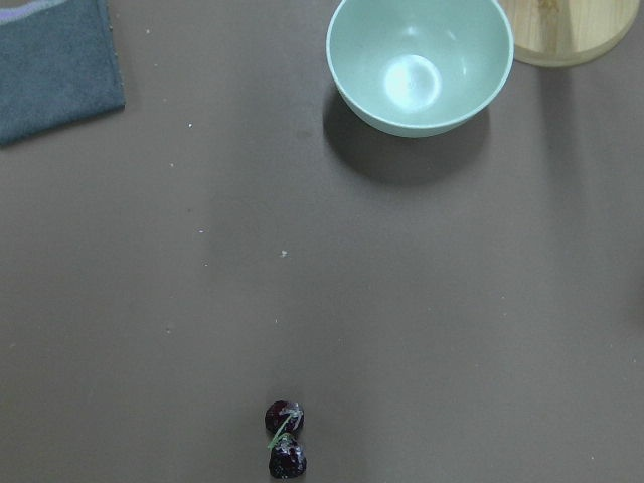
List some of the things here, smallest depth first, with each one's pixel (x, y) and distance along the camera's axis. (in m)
dark red cherry: [288, 460], 0.314 m
dark red cherry: [279, 412], 0.324 m
round wooden board: [548, 33], 0.382 m
light green bowl: [405, 67], 0.383 m
blue cloth: [58, 63], 0.403 m

